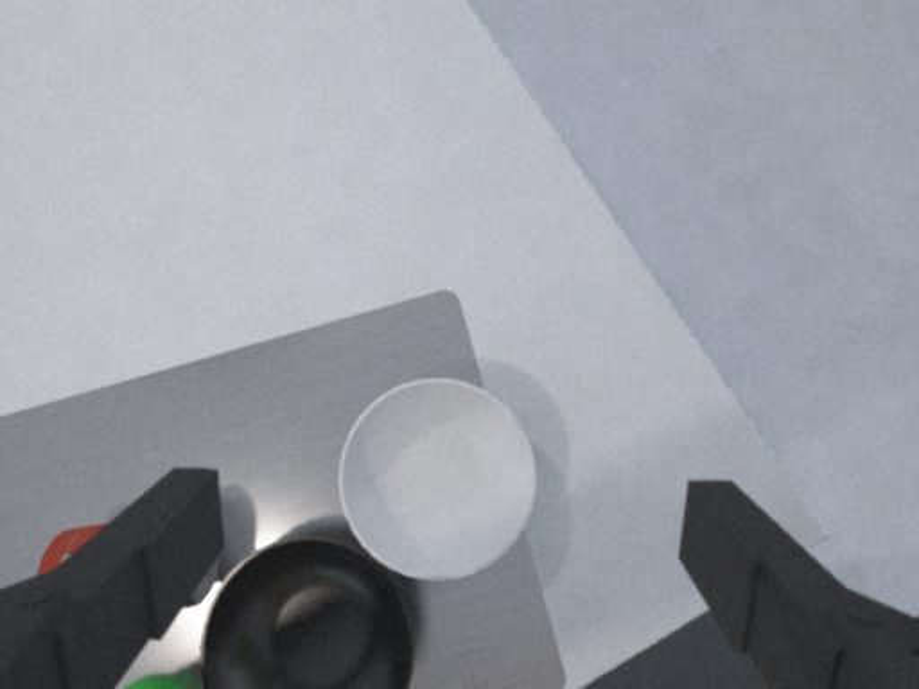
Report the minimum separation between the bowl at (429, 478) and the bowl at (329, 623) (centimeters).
0.7
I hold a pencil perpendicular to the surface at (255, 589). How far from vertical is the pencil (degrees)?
37
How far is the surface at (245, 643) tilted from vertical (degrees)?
57
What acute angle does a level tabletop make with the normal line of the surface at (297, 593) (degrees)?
89
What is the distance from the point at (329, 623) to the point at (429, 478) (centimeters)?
14.4
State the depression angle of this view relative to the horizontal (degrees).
81
